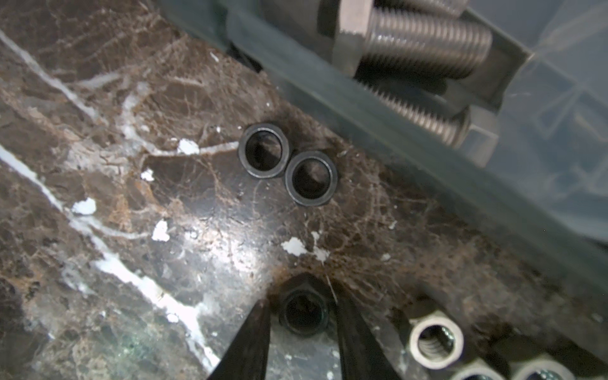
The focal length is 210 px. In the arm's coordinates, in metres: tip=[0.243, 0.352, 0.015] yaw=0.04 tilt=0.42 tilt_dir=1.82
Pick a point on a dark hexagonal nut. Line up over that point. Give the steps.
Dark hexagonal nut: at (303, 312)
Spot straight below the gripper: (302, 308)
Gap right in the image ≈ 0.001 m
Gap up in the image ≈ -0.003 m
Image right, in the arm's axes = (cos(yaw), sin(yaw)) = (cos(0.04), sin(0.04)) = (0.999, 0.040)
Image up, in the arm's axes = (-sin(yaw), cos(yaw)) = (-0.040, 0.999)
Move = gap right * image right + gap up * image up = 0.001 * (0.999, 0.040) + (-0.003) * (-0.040, 0.999) = (0.001, -0.003) m
Target = tip + move = (0.243, 0.352) + (0.001, -0.003) = (0.244, 0.349) m
Distance to move = sqrt(0.001^2 + (-0.003)^2) = 0.003 m
Lined up to begin with (within 0.02 m)? 0.003 < 0.02, so yes
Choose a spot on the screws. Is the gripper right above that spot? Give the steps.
Screws: at (421, 43)
Spot straight below the gripper: (302, 308)
Gap right in the image ≈ 0.041 m
Gap up in the image ≈ 0.095 m
Image right, in the arm's axes = (cos(yaw), sin(yaw)) = (cos(0.04), sin(0.04)) = (0.999, 0.040)
Image up, in the arm's axes = (-sin(yaw), cos(yaw)) = (-0.040, 0.999)
Move = gap right * image right + gap up * image up = 0.041 * (0.999, 0.040) + 0.095 * (-0.040, 0.999) = (0.037, 0.097) m
Target = tip + move = (0.243, 0.352) + (0.037, 0.097) = (0.280, 0.449) m
Distance to move = sqrt(0.037^2 + 0.097^2) = 0.104 m
Lined up (within 0.02 m)? 0.104 >= 0.02, so no
